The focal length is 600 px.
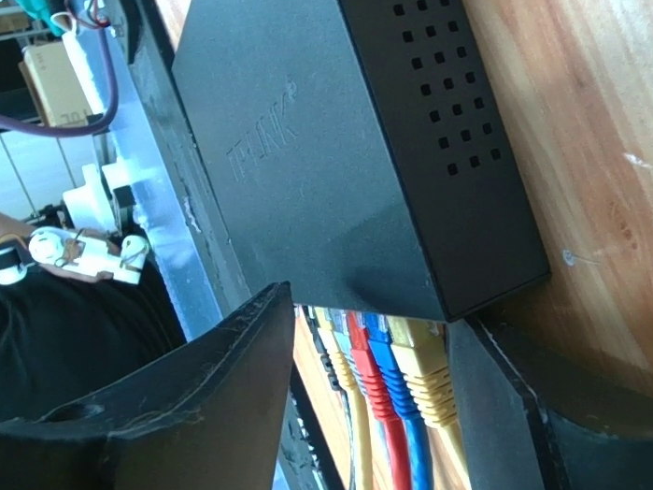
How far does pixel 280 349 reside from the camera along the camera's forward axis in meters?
0.133

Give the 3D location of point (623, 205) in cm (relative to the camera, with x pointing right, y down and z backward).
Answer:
(4.7, -0.6, -9.1)

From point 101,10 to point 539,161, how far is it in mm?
459

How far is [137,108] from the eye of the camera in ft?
1.809

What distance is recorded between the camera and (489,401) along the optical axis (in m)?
0.105

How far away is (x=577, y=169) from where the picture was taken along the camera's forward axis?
9.8cm

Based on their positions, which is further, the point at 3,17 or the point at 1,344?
the point at 3,17

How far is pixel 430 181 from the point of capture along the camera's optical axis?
107mm

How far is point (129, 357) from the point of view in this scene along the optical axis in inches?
38.68

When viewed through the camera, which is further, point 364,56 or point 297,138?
point 297,138

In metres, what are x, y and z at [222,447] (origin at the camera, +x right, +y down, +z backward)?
(-0.014, 0.029, -0.088)

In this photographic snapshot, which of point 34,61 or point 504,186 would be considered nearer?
point 504,186

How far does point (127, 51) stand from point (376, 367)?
0.357m

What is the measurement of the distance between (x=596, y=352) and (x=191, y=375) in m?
0.073

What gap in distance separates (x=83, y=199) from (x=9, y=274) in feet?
0.598

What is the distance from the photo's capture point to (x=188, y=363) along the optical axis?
0.317 ft

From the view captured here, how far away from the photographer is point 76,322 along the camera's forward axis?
98.3 centimetres

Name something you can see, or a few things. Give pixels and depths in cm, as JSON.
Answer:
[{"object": "outer yellow plug", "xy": [428, 370], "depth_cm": 14.0}]
